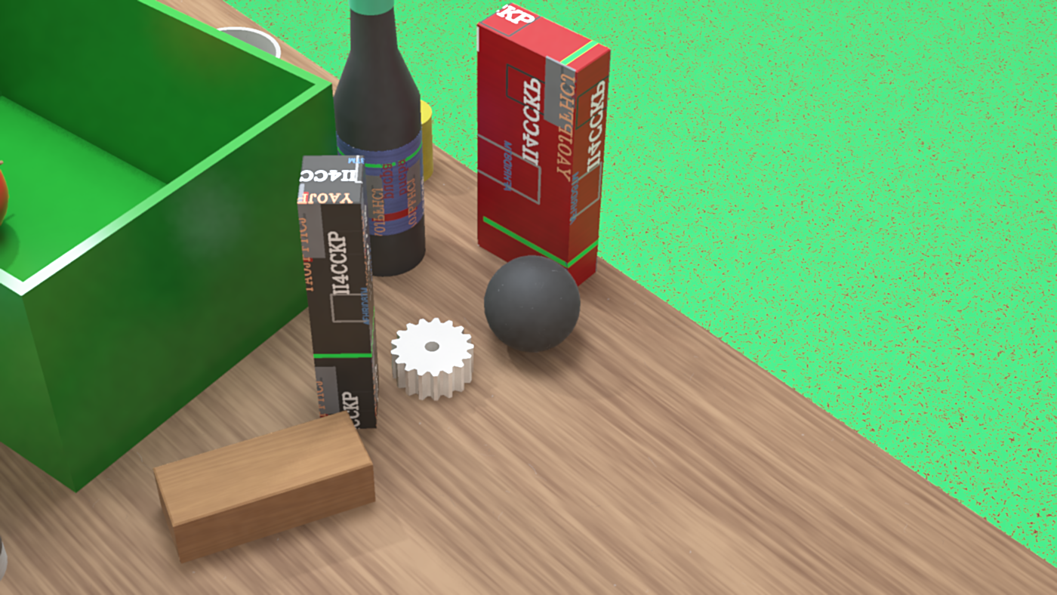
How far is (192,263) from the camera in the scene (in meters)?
0.972

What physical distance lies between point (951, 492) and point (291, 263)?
122.3cm

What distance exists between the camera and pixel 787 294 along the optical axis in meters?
2.289

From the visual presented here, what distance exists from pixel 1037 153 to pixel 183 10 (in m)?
1.646

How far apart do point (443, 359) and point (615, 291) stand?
0.512 ft

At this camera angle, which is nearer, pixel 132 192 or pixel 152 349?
pixel 152 349

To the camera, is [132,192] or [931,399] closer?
[132,192]

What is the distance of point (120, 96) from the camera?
116.8 centimetres

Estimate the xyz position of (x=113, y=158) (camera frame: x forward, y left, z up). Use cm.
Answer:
(122.1, 32.9, 11.0)

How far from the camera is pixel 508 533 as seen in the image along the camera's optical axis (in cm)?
95.7

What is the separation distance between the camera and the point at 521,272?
103.7cm

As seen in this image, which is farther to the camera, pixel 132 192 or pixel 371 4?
pixel 132 192

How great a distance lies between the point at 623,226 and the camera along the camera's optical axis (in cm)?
239.9

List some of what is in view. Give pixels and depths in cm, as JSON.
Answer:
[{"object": "ball", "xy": [531, 303], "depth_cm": 102.8}, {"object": "box", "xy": [540, 140], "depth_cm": 104.4}]

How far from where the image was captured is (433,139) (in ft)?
8.378

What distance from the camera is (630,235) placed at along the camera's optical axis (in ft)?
7.818

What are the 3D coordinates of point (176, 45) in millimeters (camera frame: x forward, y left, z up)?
(1086, 248, 178)

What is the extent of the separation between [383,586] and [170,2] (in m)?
0.688
